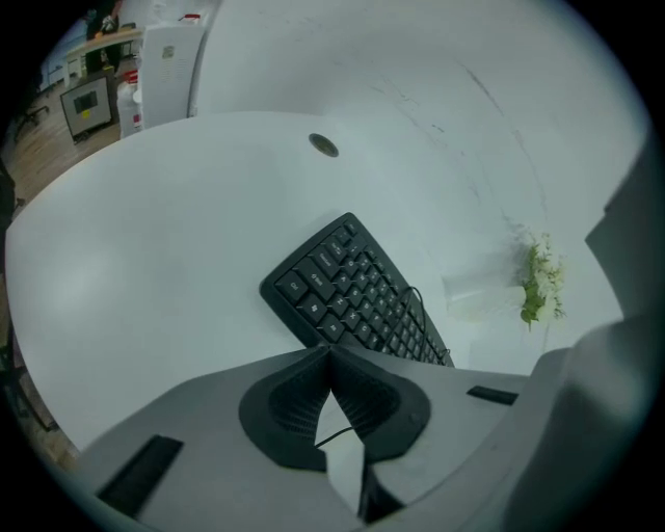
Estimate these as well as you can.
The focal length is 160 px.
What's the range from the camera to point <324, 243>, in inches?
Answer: 7.5 in
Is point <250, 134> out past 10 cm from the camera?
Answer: Yes
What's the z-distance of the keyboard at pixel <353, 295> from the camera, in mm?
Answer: 188 mm
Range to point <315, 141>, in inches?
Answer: 10.6 in
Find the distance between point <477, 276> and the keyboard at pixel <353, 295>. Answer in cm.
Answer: 43.7 cm
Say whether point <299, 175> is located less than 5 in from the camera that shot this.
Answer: No
